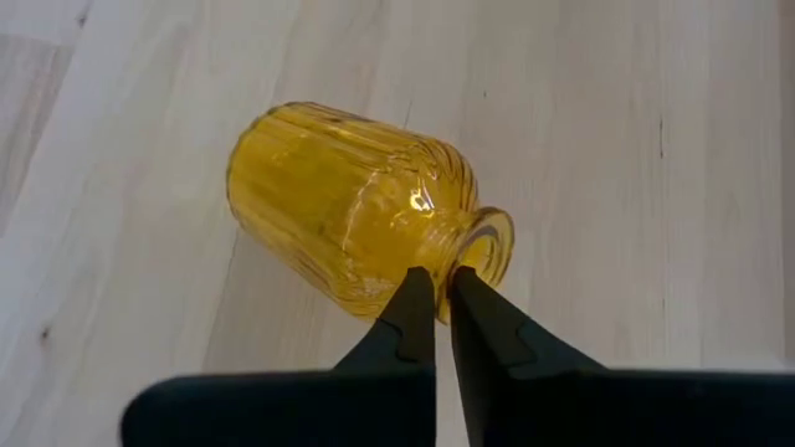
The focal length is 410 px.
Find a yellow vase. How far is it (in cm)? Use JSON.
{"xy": [352, 190], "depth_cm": 11.9}
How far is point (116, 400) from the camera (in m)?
0.163
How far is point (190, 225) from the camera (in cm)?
17.9
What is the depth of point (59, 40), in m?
0.186
